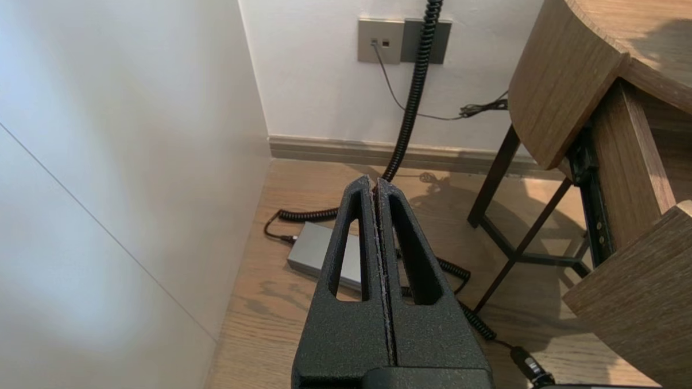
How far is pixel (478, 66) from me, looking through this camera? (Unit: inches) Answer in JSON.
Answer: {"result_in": 28.9}
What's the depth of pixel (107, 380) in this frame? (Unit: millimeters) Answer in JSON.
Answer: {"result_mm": 403}
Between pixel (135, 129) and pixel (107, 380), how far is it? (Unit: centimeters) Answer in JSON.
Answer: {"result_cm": 28.3}
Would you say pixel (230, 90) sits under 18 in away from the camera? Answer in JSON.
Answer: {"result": false}
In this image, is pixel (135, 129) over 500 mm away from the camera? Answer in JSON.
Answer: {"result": false}
